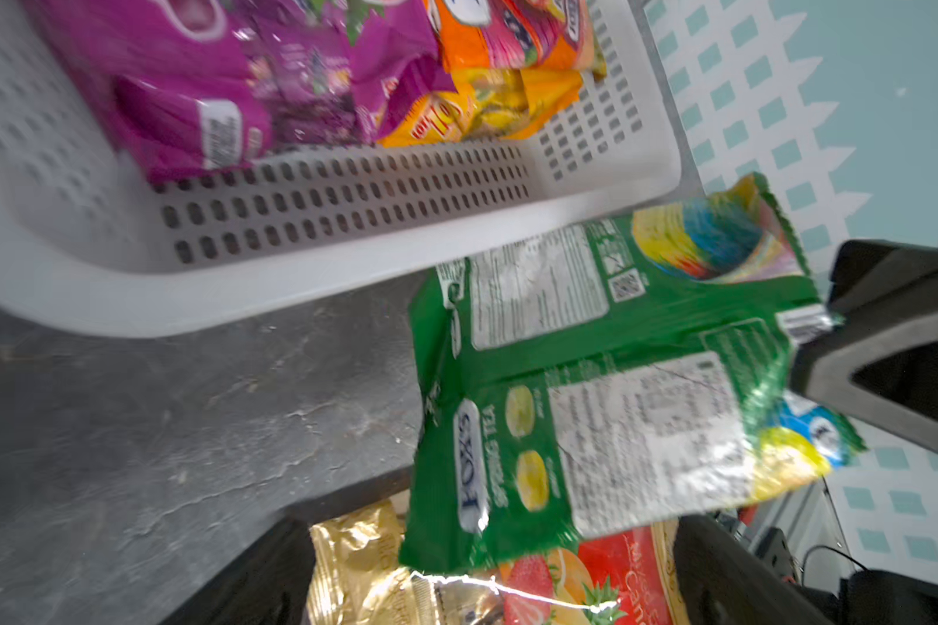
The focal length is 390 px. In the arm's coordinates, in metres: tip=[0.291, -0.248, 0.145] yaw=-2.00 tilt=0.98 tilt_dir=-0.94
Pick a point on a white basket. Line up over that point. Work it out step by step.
White basket: at (40, 181)
Where the gripper would land: (332, 505)
Gap right in the image ≈ -0.109 m
Gap up in the image ≈ 0.083 m
Image right, in the arm's axes = (cos(yaw), sin(yaw)) = (cos(-2.00), sin(-2.00)) = (-0.416, -0.909)
Image up, in the arm's axes = (-sin(yaw), cos(yaw)) = (0.909, -0.416)
Move = gap right × image right + gap up × image up = -0.109 × (-0.416, -0.909) + 0.083 × (0.909, -0.416) = (0.121, 0.065) m
Target = tip + move = (0.291, -0.248) + (0.121, 0.065) = (0.412, -0.183) m
Distance to move = √(0.121² + 0.065²) = 0.137 m
Lined up to begin with (within 0.02 m)? 0.137 ≥ 0.02, so no
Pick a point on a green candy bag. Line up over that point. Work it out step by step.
Green candy bag: at (605, 339)
Where the gripper would land: (332, 505)
Gap right in the image ≈ 0.060 m
Gap up in the image ≈ 0.061 m
Image right, in the arm's axes = (cos(yaw), sin(yaw)) = (cos(-2.00), sin(-2.00)) = (-0.416, -0.909)
Image up, in the arm's axes = (-sin(yaw), cos(yaw)) = (0.909, -0.416)
Move = gap right × image right + gap up × image up = 0.060 × (-0.416, -0.909) + 0.061 × (0.909, -0.416) = (0.030, -0.080) m
Target = tip + move = (0.291, -0.248) + (0.030, -0.080) = (0.321, -0.328) m
Distance to move = √(0.030² + (-0.080)²) = 0.085 m
Lined up to begin with (within 0.02 m)? 0.085 ≥ 0.02, so no
